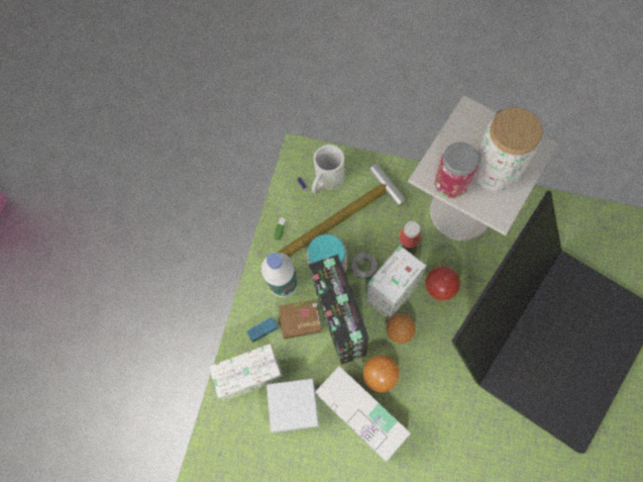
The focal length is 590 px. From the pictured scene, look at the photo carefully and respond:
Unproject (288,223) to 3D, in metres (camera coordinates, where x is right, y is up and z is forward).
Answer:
(-0.074, 0.041, 1.341)

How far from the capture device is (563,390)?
3.866 feet

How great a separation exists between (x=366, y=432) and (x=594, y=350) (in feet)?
1.654

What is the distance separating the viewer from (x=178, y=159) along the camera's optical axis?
214.6cm

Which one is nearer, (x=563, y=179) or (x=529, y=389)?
(x=529, y=389)

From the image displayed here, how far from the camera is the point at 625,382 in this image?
1188 millimetres

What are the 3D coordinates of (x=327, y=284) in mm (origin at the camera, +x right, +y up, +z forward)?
(11, -78, 1061)

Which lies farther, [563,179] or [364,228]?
[563,179]

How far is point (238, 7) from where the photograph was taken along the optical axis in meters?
2.360

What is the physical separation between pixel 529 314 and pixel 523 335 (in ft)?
0.154

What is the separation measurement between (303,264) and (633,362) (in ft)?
2.339

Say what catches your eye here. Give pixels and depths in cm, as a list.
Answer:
- box (340, 309): 104.5 cm
- hammer (349, 210): 131.6 cm
- bottle (279, 274): 115.8 cm
- block (262, 330): 124.0 cm

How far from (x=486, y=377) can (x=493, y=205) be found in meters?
0.368

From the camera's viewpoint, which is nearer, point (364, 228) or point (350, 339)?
point (350, 339)

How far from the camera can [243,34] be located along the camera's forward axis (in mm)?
2316

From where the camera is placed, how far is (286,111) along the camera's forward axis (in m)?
2.191

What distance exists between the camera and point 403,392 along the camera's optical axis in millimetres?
1205

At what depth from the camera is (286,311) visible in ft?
4.085
